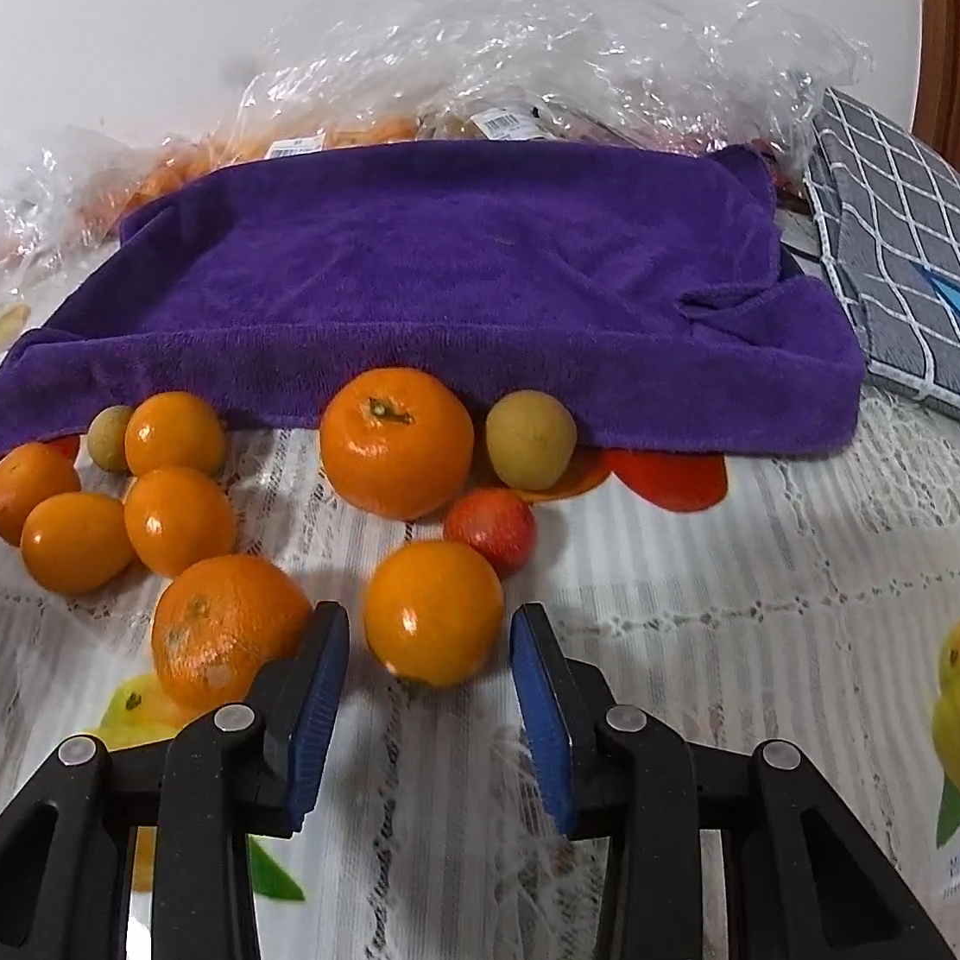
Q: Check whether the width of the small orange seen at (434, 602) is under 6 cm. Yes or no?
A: Yes
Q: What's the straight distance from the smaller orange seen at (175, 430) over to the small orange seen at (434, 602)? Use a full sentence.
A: The small orange seen at (434, 602) lies at a distance from the smaller orange seen at (175, 430) of about 9.9 cm.
